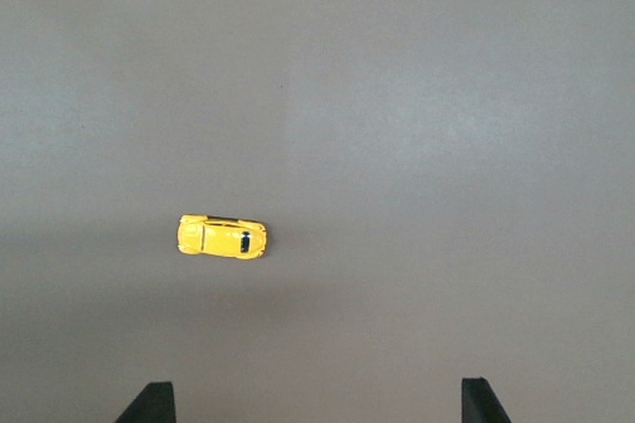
**Question:** Robot self-check: advance 22 cm in gripper direction; still short of the yellow beetle car? Reply YES or NO.
**Answer:** YES.

**Question:** Estimate how far the yellow beetle car sits to the left or right of the gripper tips. [centimetres] Roughly is fine. Answer in a sentence.
**Answer:** The left/right gap between the gripper fingers and the yellow beetle car measures 14 cm left.

